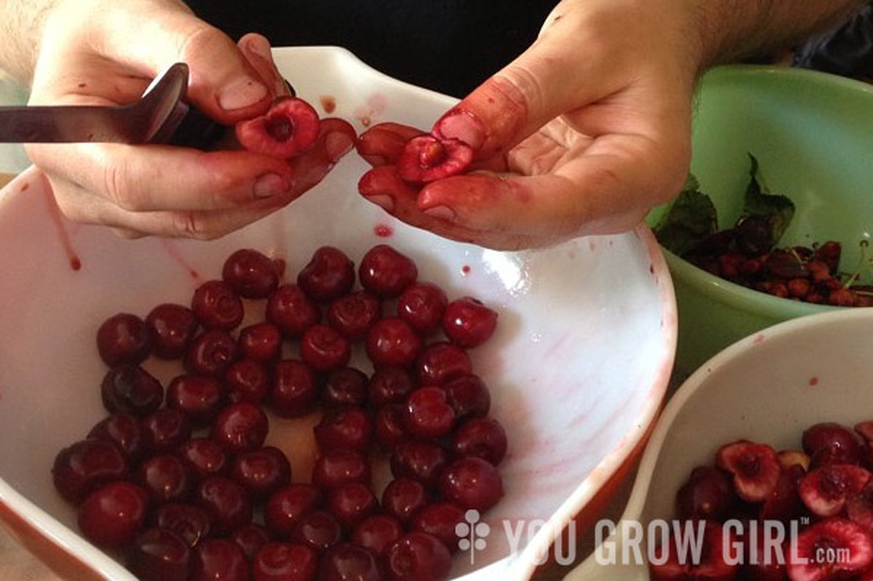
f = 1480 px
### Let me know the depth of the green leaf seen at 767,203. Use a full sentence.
Seen from the camera, the green leaf seen at 767,203 lies at a depth of 0.629 metres.

